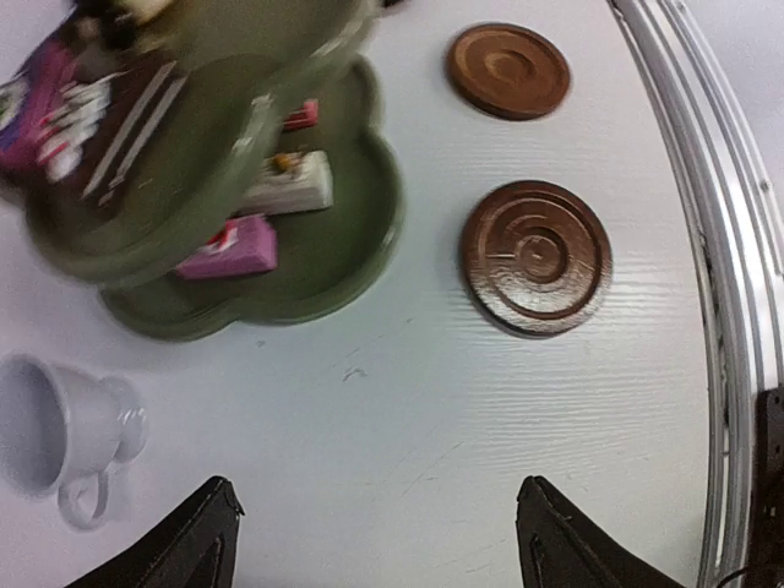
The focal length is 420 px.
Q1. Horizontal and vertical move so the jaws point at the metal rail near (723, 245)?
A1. 11.1 inches right; 0.3 inches up.

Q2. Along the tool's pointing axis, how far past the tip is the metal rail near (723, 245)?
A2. 7.5 inches.

